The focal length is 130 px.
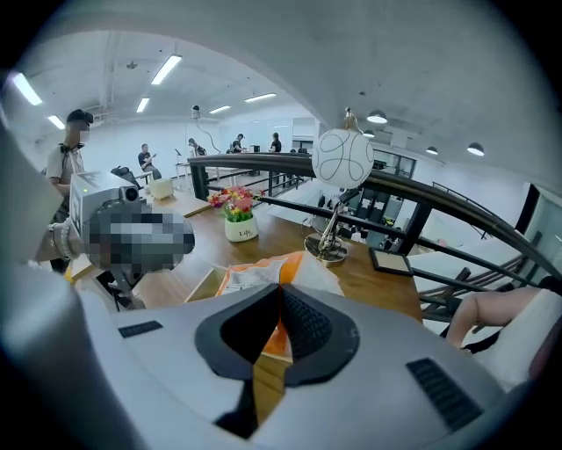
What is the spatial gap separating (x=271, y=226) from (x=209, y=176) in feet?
3.214

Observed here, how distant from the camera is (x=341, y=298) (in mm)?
78

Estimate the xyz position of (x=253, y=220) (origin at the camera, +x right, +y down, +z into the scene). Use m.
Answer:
(-0.103, -0.006, 0.470)

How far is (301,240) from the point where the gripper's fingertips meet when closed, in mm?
394

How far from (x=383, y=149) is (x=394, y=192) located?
6.069m

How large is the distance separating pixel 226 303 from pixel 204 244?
1.453 ft

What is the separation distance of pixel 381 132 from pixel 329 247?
6.031 metres

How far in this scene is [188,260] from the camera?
1.194 ft

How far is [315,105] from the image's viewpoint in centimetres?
258.1

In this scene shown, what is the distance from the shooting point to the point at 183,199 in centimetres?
77.7

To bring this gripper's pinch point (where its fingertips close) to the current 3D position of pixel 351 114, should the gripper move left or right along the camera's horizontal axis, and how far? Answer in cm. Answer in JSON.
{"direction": "right", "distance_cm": 14.5}

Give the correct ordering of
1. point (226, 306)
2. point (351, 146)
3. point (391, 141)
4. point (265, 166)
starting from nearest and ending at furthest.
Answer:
point (226, 306) → point (351, 146) → point (265, 166) → point (391, 141)

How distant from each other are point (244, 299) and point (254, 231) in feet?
1.352

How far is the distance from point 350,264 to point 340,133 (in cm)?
36.8

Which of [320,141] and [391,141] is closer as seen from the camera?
[320,141]

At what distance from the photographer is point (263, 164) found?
62.6 cm

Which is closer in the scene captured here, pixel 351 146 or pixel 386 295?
pixel 351 146

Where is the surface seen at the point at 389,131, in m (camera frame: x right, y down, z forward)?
(3.977, -3.355, 3.554)

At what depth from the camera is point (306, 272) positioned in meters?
0.118

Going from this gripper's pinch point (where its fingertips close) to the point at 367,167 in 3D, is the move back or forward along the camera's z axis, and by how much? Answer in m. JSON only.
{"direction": "forward", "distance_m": 0.108}

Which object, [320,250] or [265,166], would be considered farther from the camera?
[265,166]

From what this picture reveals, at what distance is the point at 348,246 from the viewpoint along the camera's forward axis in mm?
463

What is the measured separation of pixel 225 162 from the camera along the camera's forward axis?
2.446 ft

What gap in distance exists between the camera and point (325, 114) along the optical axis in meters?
3.204

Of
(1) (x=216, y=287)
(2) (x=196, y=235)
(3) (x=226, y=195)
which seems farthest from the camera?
(2) (x=196, y=235)

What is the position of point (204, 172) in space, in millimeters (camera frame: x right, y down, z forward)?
(-629, -398, 953)

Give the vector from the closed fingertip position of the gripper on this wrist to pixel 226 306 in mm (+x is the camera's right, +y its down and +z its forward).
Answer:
(-25, -3, -39)
